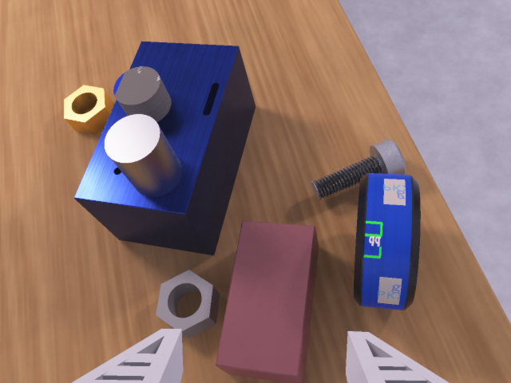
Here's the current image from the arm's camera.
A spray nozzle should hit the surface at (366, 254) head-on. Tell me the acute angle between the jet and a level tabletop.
57°
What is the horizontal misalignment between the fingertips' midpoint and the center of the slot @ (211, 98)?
21 cm
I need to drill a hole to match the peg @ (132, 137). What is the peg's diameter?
3 cm
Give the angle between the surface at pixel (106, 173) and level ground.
0°
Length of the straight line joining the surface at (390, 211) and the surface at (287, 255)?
8 cm
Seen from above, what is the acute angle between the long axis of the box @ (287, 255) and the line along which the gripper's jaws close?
82°
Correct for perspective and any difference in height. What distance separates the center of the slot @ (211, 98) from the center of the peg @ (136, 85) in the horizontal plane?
5 cm
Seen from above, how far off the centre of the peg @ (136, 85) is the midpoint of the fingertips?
23 cm
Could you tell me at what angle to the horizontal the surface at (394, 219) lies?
4°
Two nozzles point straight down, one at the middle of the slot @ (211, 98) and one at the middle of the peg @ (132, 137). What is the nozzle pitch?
7 cm
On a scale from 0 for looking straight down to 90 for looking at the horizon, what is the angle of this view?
30°
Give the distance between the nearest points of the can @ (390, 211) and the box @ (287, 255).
3 cm
